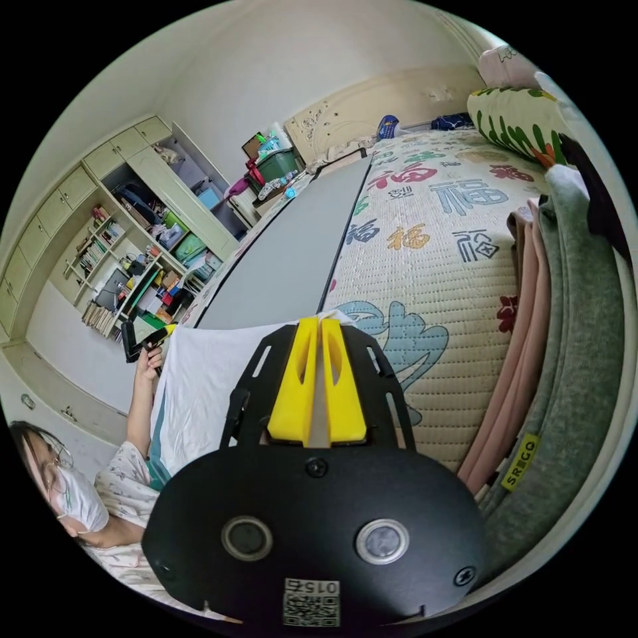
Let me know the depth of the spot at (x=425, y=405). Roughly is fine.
approx. 14 centimeters
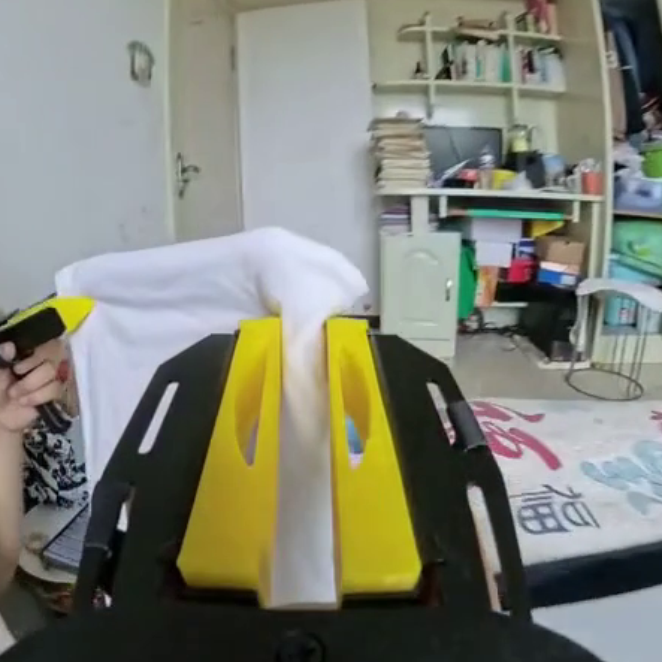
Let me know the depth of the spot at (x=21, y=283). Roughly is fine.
approx. 111 centimeters
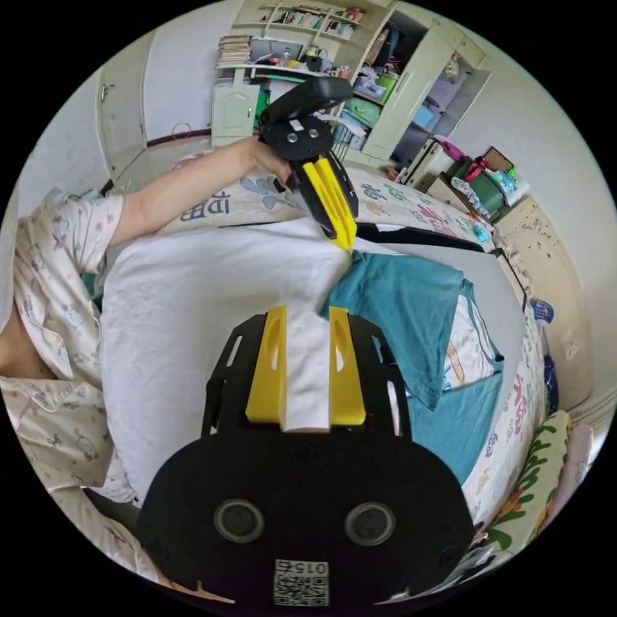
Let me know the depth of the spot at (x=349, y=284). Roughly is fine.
approx. 23 centimeters
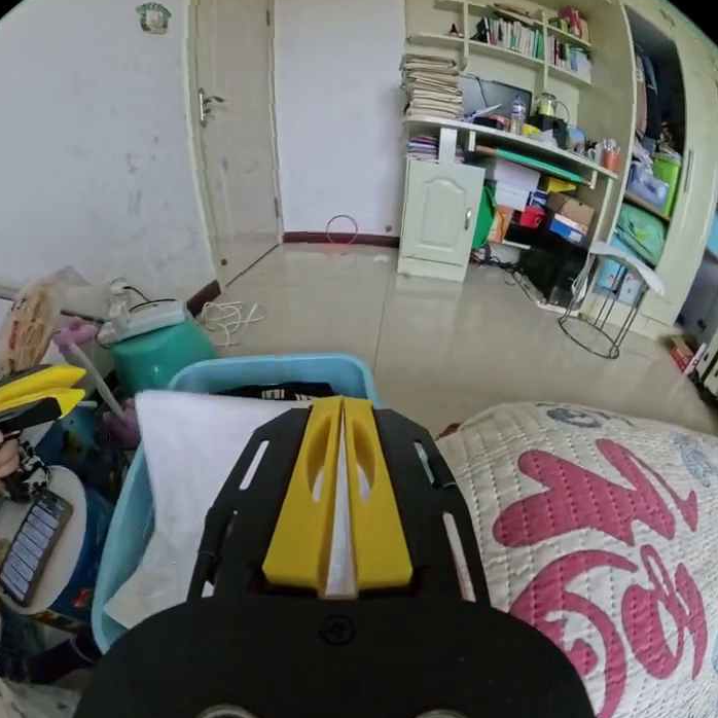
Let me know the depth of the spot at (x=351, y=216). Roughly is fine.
approx. 220 centimeters
